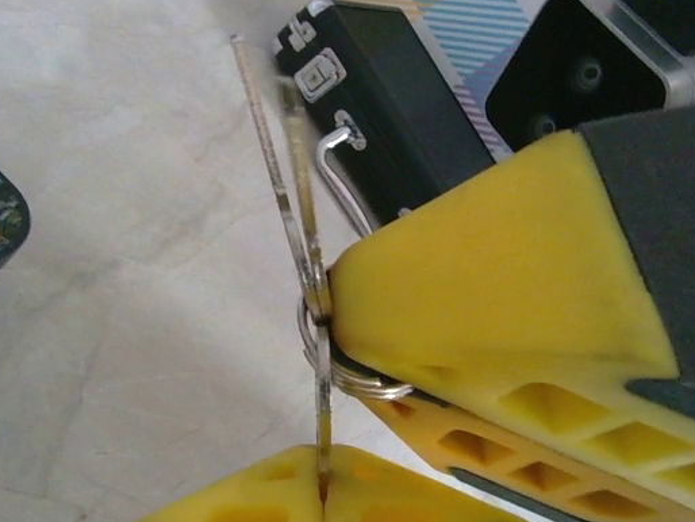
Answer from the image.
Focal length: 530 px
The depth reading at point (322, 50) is 42.4 centimetres.
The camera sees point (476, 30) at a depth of 59.9 centimetres.
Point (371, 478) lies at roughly 7.7 centimetres from the camera.
